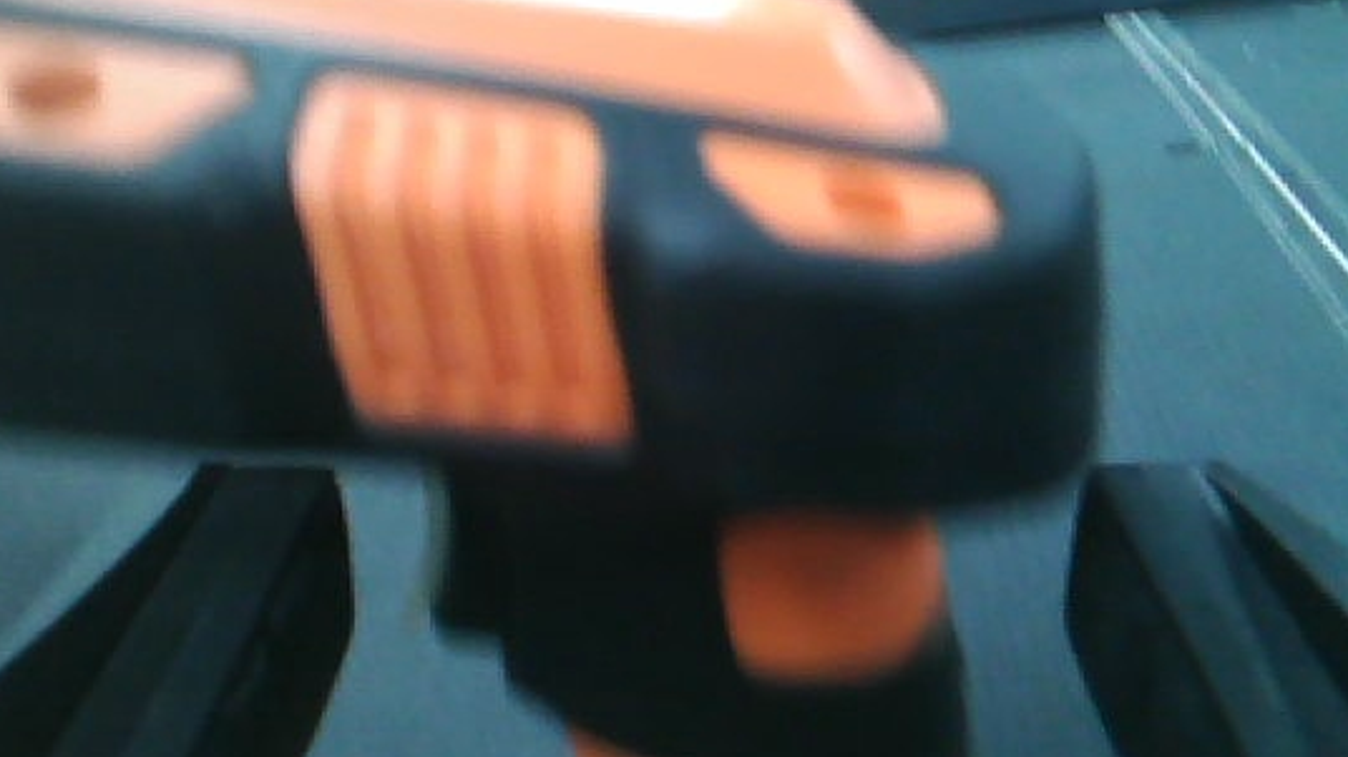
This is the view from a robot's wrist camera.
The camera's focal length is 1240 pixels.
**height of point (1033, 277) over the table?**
14.5 cm

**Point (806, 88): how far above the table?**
15.9 cm

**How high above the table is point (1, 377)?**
15.0 cm

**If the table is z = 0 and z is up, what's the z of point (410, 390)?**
14.5 cm

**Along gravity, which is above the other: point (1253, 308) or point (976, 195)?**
Point (976, 195)

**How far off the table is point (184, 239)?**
15.9 cm

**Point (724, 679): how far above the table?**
11.2 cm

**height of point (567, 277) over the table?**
15.2 cm

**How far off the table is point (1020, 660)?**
0.0 cm

